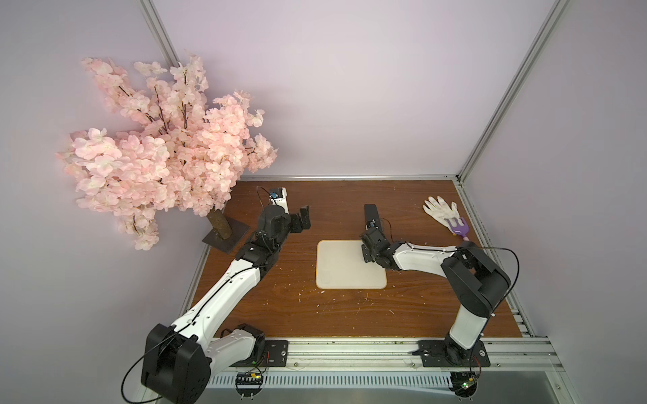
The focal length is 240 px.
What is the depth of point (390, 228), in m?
0.869
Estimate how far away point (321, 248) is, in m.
0.988
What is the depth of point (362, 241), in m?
0.782
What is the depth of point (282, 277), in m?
0.914
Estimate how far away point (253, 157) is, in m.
0.795
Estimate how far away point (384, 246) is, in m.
0.753
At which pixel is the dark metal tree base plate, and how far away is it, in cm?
(213, 239), 102.4 cm
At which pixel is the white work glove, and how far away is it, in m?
(437, 209), 1.103 m
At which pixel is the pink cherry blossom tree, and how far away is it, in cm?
(209, 143), 65.2 cm
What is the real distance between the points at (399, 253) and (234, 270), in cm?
41.4
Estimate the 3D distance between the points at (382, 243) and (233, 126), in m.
0.538
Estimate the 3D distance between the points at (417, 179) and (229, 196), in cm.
91.2
